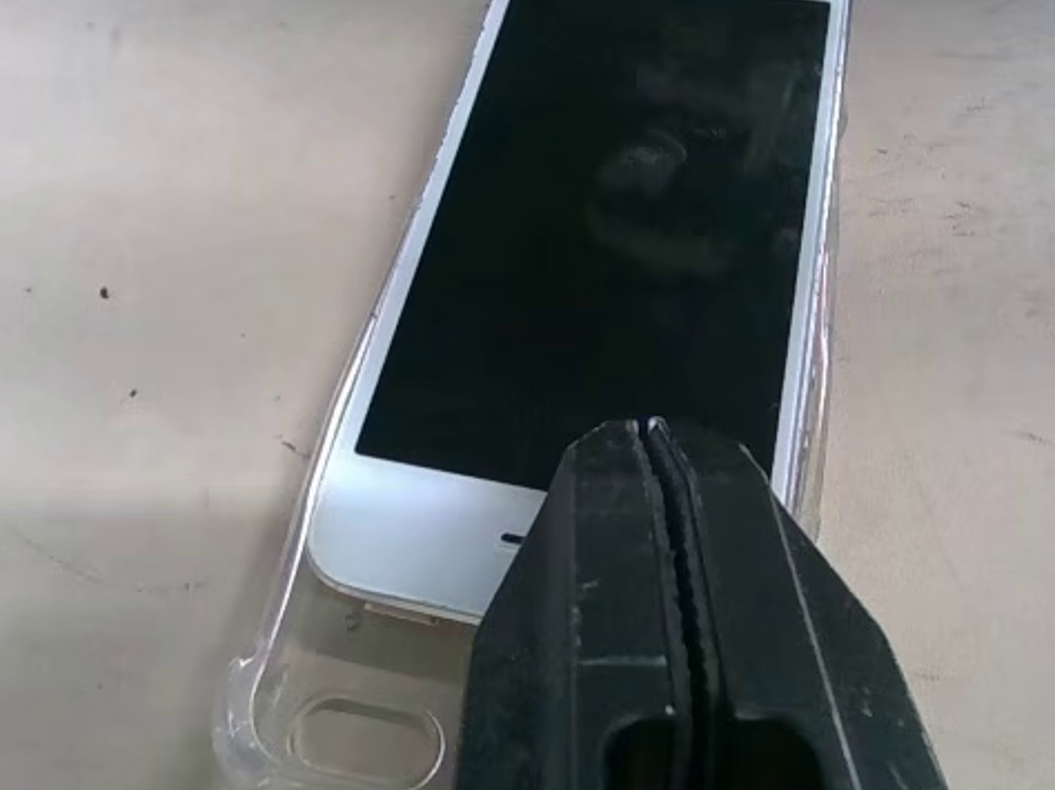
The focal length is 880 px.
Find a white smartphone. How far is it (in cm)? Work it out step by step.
Position in the image: (613, 252)
Edge pixels: (403, 241), (815, 303)
Span in pixels = √((815 - 403)² + (303 - 241)²) = 417 px
Physical span ≈ 5.6 cm
Distance from the camera = focal length × physical span / span in pixels = 880 × 5.6 / 417 = 11.8 cm
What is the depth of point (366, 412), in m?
0.110
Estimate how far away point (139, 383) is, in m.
0.113
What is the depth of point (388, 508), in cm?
10.3
